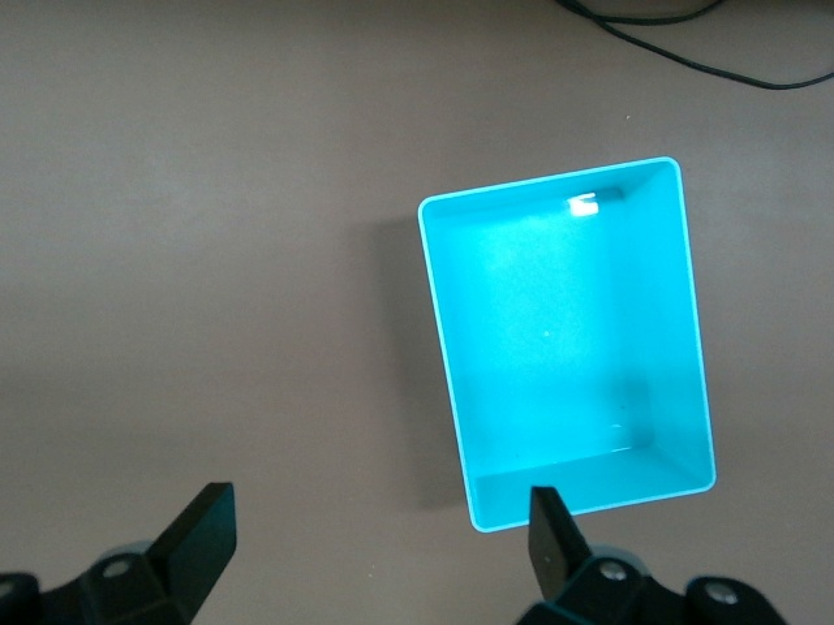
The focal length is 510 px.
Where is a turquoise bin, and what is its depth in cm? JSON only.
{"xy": [560, 326], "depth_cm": 56.2}
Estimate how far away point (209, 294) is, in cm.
55.0
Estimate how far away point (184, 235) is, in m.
0.54
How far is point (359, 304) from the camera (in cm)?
55.6
